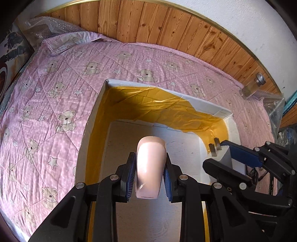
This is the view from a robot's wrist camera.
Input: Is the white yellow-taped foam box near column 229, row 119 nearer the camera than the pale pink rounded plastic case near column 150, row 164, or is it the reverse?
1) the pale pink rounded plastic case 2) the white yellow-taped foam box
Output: 1
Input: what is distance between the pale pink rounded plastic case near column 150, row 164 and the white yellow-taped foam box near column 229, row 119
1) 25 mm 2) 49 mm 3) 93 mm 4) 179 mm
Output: 4
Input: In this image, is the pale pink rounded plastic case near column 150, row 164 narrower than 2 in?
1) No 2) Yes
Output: 2
